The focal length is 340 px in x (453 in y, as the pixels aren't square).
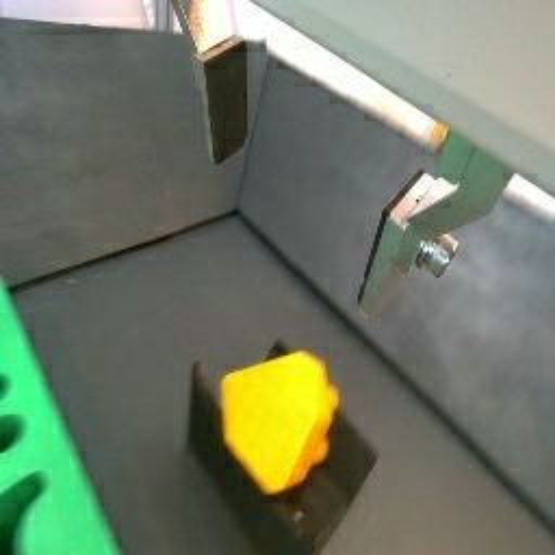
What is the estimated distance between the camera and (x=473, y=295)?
1.242 ft

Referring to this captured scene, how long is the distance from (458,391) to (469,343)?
0.135 feet

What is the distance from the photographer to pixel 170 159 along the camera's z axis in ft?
1.500

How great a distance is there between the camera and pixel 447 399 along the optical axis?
0.362m

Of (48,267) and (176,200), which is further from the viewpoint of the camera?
(176,200)

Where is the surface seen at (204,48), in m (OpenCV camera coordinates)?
(-0.027, -0.071, 0.138)

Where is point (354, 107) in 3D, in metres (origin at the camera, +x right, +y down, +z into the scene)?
(0.124, -0.192, 0.502)

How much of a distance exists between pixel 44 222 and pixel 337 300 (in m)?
0.341

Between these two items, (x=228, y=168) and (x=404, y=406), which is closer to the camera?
(x=404, y=406)

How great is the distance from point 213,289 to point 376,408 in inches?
8.32

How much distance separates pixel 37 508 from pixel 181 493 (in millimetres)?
98

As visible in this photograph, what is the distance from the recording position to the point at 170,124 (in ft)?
1.510

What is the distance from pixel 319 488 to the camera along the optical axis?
28.0cm

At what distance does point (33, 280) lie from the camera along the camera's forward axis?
35.4 cm

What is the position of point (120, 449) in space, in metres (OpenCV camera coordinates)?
(-0.122, 0.103, 0.272)

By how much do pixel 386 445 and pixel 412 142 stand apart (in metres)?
0.299

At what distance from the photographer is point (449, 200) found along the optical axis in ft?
0.305

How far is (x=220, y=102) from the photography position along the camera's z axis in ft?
0.489

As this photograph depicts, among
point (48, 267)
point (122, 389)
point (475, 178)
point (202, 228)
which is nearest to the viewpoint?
point (475, 178)

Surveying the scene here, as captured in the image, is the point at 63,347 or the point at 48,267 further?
the point at 48,267

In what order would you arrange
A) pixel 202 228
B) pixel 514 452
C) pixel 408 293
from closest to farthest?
pixel 514 452 < pixel 408 293 < pixel 202 228

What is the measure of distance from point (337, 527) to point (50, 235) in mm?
357

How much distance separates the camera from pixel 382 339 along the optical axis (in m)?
0.401
